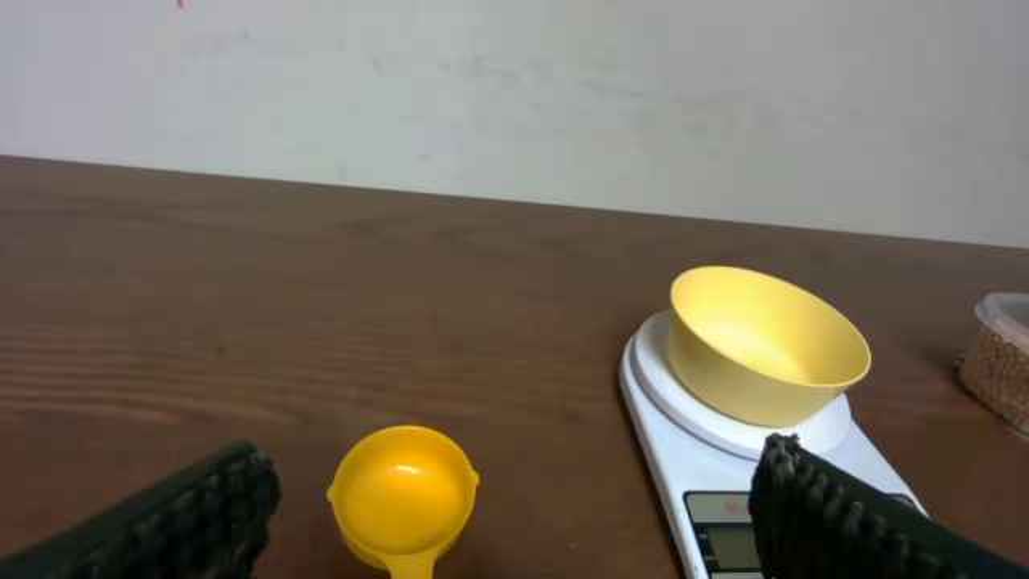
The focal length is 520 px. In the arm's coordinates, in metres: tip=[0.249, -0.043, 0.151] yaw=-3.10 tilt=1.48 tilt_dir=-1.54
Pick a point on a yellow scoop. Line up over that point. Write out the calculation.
Yellow scoop: pixel (402, 491)
Where the gripper would land: below the picture
Gap right in the picture ≈ -0.034 m
Gap up in the picture ≈ 0.105 m
Picture right, in the arm's axes = (cos(yaw), sin(yaw)) = (cos(-3.10), sin(-3.10)) = (-0.999, -0.042)
Picture up, in the arm's axes = (-sin(yaw), cos(yaw)) = (0.042, -0.999)
Move = gap right * picture right + gap up * picture up = -0.034 * (-0.999, -0.042) + 0.105 * (0.042, -0.999) = (0.038, -0.103) m
New position = tip + move = (0.249, -0.043) + (0.038, -0.103) = (0.287, -0.146) m
Length of the move = sqrt(0.038^2 + (-0.103)^2) = 0.110 m
Lined up before the move (within 0.02 m)? 0.110 >= 0.02, so no
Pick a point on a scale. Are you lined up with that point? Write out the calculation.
Scale: pixel (701, 447)
Where the gripper would land: below the picture
Gap right in the picture ≈ 0.128 m
Gap up in the picture ≈ 0.145 m
Picture right, in the arm's axes = (cos(yaw), sin(yaw)) = (cos(-3.10), sin(-3.10)) = (-0.999, -0.042)
Picture up, in the arm's axes = (-sin(yaw), cos(yaw)) = (0.042, -0.999)
Move = gap right * picture right + gap up * picture up = 0.128 * (-0.999, -0.042) + 0.145 * (0.042, -0.999) = (-0.122, -0.150) m
New position = tip + move = (0.249, -0.043) + (-0.122, -0.150) = (0.127, -0.193) m
Length of the move = sqrt((-0.122)^2 + (-0.150)^2) = 0.193 m
Lined up (within 0.02 m)? 0.193 >= 0.02, so no
